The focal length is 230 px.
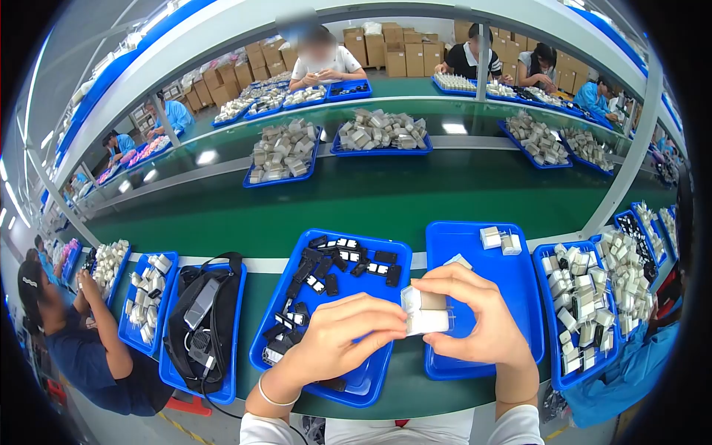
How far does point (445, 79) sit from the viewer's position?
41.18 inches

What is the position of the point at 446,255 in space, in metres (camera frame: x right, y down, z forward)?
(0.203, 0.075, 0.427)

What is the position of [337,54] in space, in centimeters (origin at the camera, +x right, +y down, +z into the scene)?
(-6.3, -112.9, 127.5)

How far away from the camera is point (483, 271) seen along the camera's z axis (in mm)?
414

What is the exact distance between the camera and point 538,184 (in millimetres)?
556

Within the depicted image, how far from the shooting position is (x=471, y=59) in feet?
3.61

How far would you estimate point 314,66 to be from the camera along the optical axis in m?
1.28

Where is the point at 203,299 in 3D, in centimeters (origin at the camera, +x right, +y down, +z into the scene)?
(-31.4, 17.8, 40.5)

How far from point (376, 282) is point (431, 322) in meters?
0.25

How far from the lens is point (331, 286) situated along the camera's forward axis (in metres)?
0.45

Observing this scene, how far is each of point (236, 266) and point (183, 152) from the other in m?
1.41

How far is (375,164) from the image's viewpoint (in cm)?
76.7

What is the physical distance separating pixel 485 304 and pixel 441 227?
12.83 inches

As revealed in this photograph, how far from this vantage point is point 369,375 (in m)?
0.32

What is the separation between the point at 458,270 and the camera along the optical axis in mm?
196
